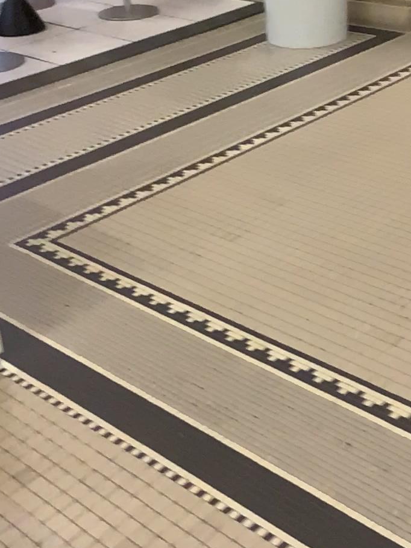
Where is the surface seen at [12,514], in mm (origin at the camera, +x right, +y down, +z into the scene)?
(-418, 520, 2130)

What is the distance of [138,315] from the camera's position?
9.27 ft

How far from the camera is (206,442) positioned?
7.48 feet

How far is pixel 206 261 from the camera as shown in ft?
10.1

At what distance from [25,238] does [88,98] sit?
58.3 inches

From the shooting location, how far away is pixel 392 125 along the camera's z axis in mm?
3983

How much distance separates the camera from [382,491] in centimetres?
208

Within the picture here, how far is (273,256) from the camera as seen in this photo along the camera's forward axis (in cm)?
305

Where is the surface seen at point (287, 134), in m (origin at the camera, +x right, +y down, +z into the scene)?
(0.34, -0.58, 3.99)

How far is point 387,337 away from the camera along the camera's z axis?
2.60 meters

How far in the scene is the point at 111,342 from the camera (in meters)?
2.71

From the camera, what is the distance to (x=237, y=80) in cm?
466

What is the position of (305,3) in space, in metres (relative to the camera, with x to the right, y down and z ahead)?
(0.51, -1.38, 4.88)
